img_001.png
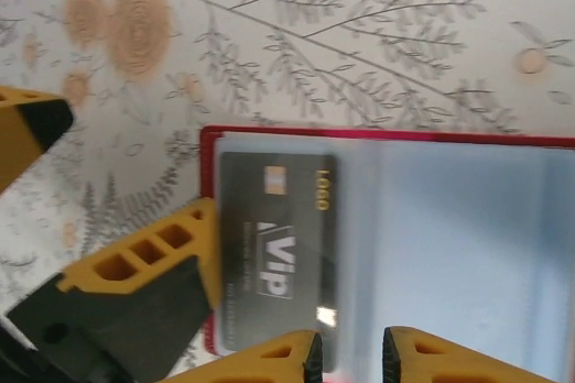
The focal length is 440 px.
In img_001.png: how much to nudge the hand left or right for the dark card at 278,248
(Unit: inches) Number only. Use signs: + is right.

-1.2

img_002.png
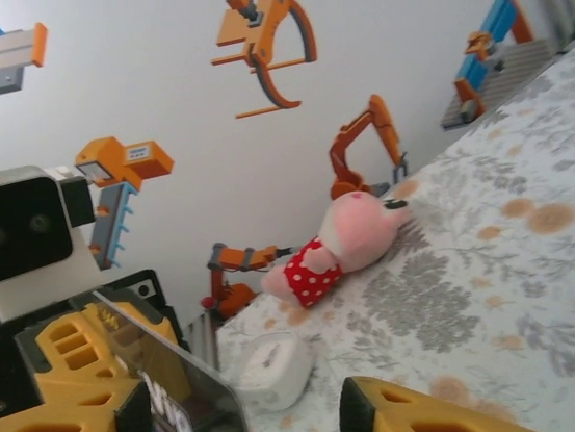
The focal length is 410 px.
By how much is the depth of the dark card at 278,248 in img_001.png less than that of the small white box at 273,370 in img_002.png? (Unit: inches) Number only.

11.4

